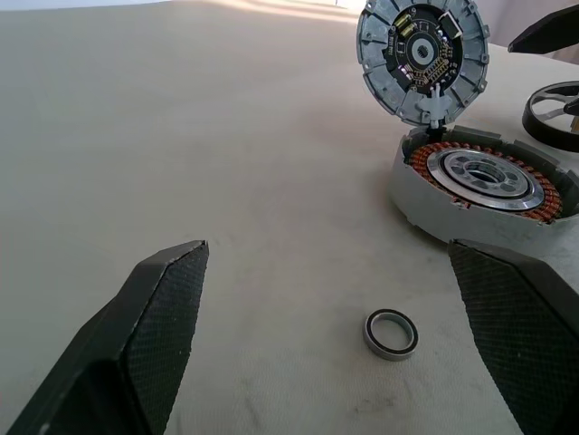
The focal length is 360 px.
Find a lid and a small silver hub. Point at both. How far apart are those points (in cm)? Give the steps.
Lid: pixel (422, 49), depth ≈ 21.8 cm
Small silver hub: pixel (479, 177), depth ≈ 19.7 cm
Difference across the image ≈ 8.6 cm
Depth difference = 21.8 - 19.7 = 2.1 cm
Total distance = √(difference across the image² + depth difference²) = √(8.6² + 2.1²) = 8.9 cm
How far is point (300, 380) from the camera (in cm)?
11.9
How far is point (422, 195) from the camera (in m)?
0.170
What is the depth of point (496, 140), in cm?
21.7
